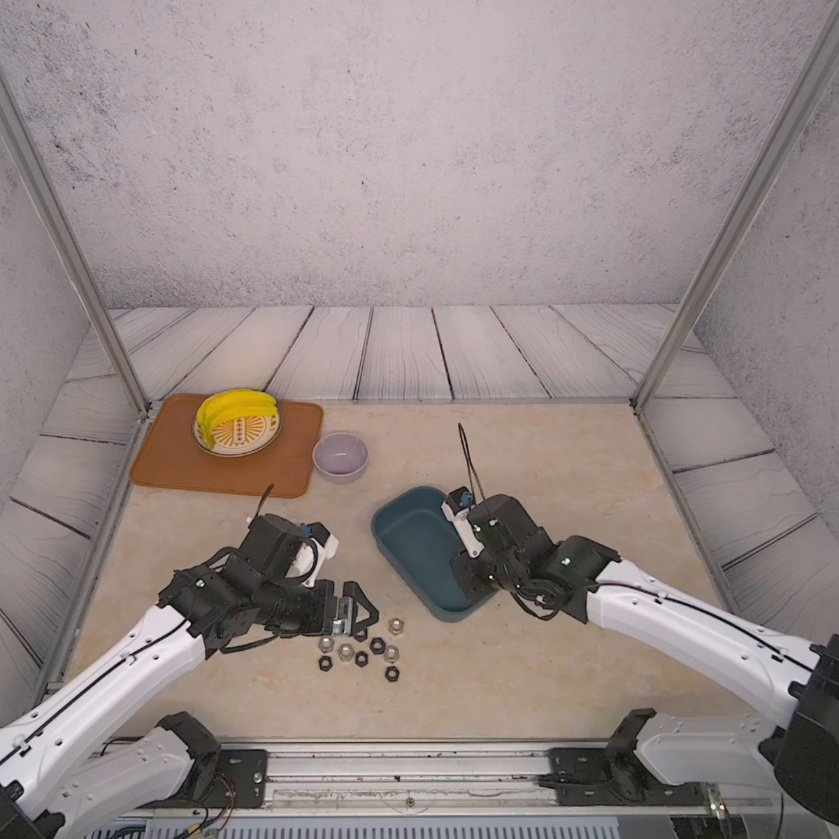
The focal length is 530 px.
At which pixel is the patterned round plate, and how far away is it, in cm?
(242, 437), 115.8 cm
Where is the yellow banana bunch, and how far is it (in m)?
(214, 408), 1.151 m
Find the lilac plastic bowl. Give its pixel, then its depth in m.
(338, 457), 1.090 m
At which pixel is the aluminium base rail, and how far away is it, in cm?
(303, 778), 75.7 cm
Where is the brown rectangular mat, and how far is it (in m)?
(170, 454), 1.129 m
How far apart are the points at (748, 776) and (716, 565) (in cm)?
59.4
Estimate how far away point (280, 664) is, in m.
0.858
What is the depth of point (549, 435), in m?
1.179
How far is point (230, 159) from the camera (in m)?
0.865
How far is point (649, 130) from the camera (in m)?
0.837
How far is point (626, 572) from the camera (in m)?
0.544
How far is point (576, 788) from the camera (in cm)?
73.4
